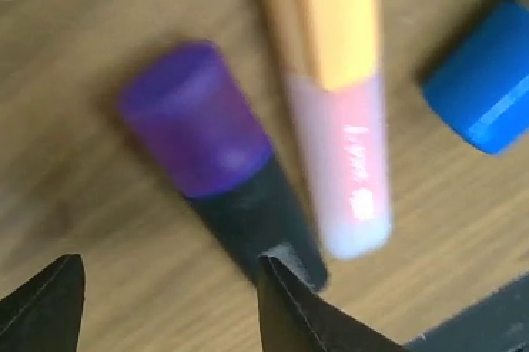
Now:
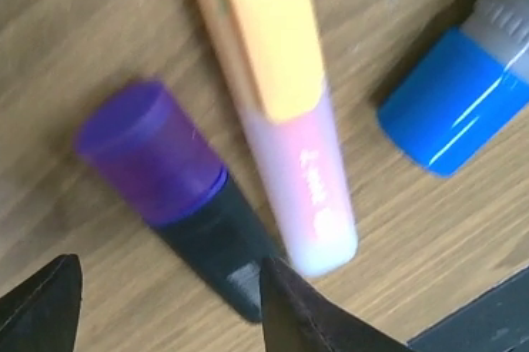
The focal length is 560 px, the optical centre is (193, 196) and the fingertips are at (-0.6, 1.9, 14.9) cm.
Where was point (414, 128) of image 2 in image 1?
[463, 103]
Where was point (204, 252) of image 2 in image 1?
[238, 230]
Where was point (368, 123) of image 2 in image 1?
[410, 101]
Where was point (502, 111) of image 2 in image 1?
out of view
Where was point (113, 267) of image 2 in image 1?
[141, 245]
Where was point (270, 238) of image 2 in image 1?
[305, 218]
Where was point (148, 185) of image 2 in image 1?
[188, 155]
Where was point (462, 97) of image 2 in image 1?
[516, 70]
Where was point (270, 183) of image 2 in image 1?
[311, 157]
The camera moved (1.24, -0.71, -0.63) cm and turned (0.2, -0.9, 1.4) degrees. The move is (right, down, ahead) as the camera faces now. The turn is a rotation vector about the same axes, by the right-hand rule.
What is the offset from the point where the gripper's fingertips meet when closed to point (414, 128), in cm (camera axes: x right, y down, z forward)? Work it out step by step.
In image 1: (463, 103)
Lens distortion: small
Without the rotation = (463, 103) rotated by (-0.2, 0.9, -1.4) degrees = (471, 98)
Parallax in x = 471 − 414 = 57 px
Pixels from centre = 471 − 193 = 278 px
Depth = (focal length × move right − pixels from centre × move ahead) / parallax = (560 × 1.24 − 278 × (-0.63)) / 57 = (694.4 − (-175.14)) / 57 = 869.54 / 57 = 15.3 cm
Right of the camera = (x − centre x) × depth / focal length = (414 − 193) × 15.3 / 560 = 6.0 cm
Down from the camera = (y − centre y) × depth / focal length = (128 − 196) × 15.3 / 560 = -1.9 cm
From the fingertips = (right, down, depth) − fingertips = (6.0, -1.9, 15.3) − (-0.6, 1.9, 14.9) = (6.6, -3.8, 0.4) cm
Between the fingers? no
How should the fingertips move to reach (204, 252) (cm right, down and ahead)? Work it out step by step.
In image 1: (238, 230)
Lens distortion: small
Without the rotation = (238, 230) rotated by (-0.2, 0.9, -1.4) degrees = (248, 231)
Parallax in x = 248 − 204 = 44 px
Pixels from centre = 248 − 193 = 55 px
Depth = (focal length × move right − pixels from centre × move ahead) / parallax = (560 × 1.24 − 55 × (-0.63)) / 44 = (694.4 − (-34.65)) / 44 = 729.05 / 44 = 16.6 cm
Right of the camera = (x − centre x) × depth / focal length = (204 − 193) × 16.6 / 560 = 0.3 cm
Down from the camera = (y − centre y) × depth / focal length = (252 − 196) × 16.6 / 560 = 1.7 cm
From the fingertips = (right, down, depth) − fingertips = (0.3, 1.7, 16.6) − (-0.6, 1.9, 14.9) = (0.9, -0.2, 1.7) cm
Between the fingers? maybe
